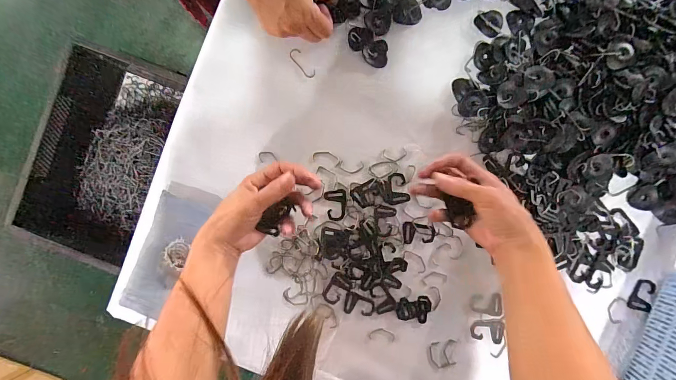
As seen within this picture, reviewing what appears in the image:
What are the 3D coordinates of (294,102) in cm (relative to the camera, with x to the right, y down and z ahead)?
(-5.9, -12.1, 44.0)

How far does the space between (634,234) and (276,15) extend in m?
0.533

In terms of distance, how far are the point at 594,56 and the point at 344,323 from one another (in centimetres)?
46.3

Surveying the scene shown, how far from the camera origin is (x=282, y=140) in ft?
1.444

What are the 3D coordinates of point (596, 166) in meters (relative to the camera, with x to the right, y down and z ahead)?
(0.331, -0.030, 0.408)

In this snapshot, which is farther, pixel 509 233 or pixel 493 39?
pixel 493 39

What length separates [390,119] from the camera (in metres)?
0.436

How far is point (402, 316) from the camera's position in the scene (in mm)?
432

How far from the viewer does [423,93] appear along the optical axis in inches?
17.04

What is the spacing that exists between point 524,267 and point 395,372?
9.50 inches

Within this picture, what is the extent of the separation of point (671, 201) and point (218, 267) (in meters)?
0.565

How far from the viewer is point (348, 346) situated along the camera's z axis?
43.8 centimetres

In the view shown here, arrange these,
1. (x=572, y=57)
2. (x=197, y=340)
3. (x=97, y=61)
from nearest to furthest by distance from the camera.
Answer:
(x=197, y=340) → (x=572, y=57) → (x=97, y=61)

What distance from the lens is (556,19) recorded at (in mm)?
416

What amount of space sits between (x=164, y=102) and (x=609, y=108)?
0.702 m

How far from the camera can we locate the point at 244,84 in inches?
16.76

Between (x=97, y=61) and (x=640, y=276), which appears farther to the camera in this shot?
(x=97, y=61)

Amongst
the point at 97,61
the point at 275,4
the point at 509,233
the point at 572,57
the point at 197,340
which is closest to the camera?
the point at 197,340

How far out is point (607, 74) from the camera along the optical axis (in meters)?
0.388

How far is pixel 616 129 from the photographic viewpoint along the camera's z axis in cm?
39.5

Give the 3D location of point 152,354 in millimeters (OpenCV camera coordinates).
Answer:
(-150, 134, 258)

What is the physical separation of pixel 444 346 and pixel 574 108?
1.160 ft

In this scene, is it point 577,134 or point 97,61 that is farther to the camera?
point 97,61
